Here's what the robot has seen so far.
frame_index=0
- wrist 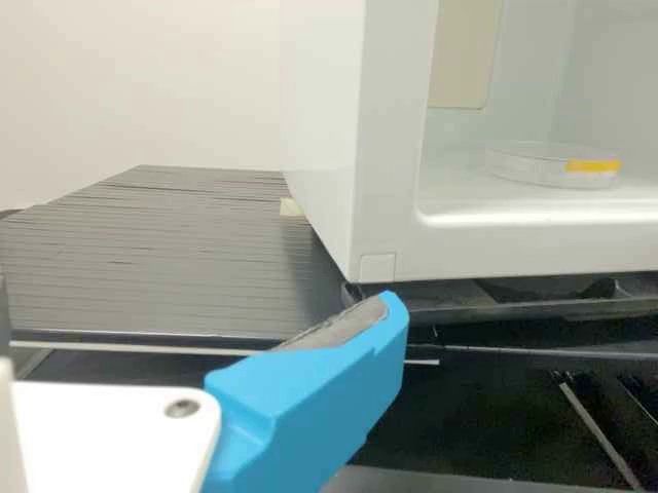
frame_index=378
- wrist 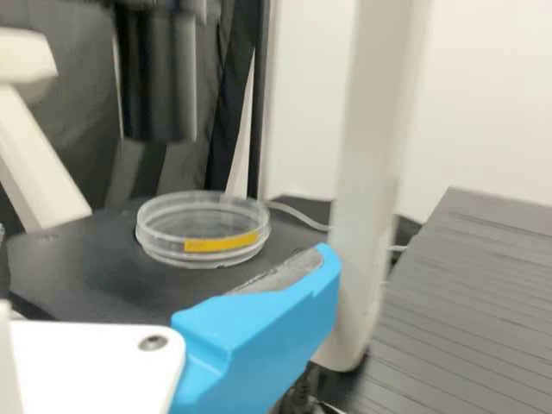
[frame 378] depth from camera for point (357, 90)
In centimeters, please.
About 16.2 cm

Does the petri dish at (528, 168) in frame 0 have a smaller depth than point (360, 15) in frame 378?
Nope

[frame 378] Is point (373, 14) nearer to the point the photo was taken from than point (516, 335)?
Yep

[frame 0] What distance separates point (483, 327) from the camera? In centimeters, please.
About 28.0 cm

